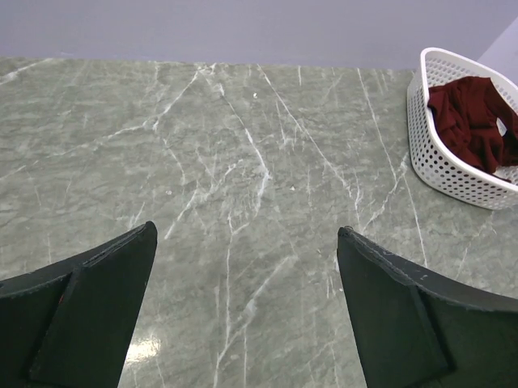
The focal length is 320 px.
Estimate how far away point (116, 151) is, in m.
0.432
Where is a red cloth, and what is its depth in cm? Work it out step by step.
Pixel: (466, 105)
Opposite edges: (461, 78), (494, 172)
Size in the image = sqrt((494 - 461)^2 + (172 - 78)^2) = 100 px
Actual size: about 17.5 cm
Depth = focal length * actual size / size in the image = 320 * 17.5 / 100 = 56.0 cm
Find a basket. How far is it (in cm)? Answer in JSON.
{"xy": [441, 170], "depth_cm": 50.1}
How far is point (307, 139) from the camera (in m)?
0.539
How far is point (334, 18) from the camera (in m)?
0.589
